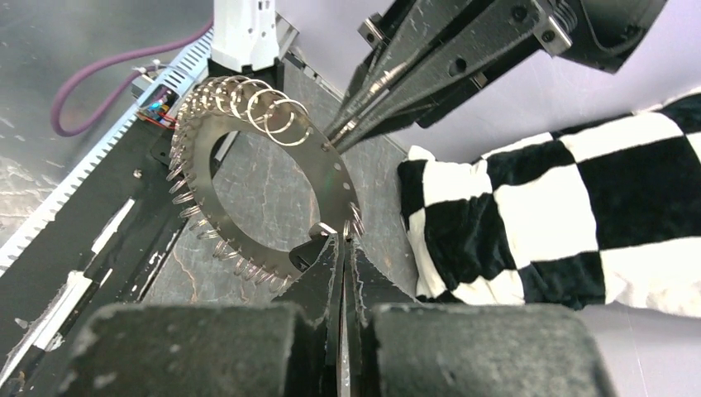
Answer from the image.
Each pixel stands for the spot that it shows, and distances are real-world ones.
The direct distance between pixel (36, 24) and pixel (121, 260) works out to 0.30 meters.
For pixel (508, 165) versus pixel (364, 279), the deeper object is pixel (508, 165).
The actual distance between pixel (396, 379) and pixel (364, 279) is close to 0.06 meters.
